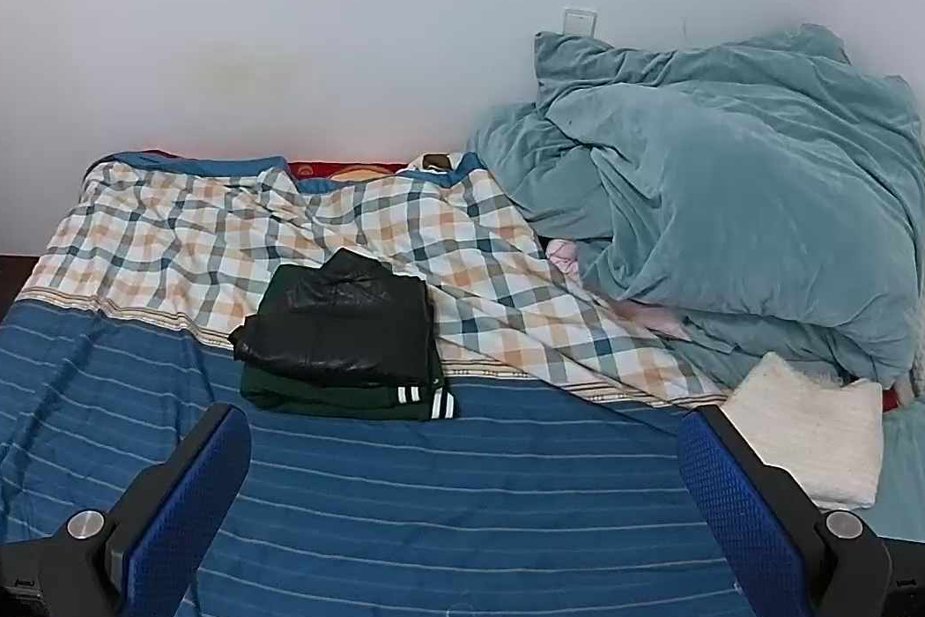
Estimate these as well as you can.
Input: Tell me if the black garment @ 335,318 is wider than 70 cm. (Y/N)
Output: N
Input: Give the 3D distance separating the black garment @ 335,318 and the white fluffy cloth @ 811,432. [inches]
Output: 30.6 in
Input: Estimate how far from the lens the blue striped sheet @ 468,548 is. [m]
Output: 0.626 m
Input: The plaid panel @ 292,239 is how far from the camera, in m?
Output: 1.057 m
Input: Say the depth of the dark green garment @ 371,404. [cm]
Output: 76.3 cm
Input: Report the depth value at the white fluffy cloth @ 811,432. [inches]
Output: 27.1 in
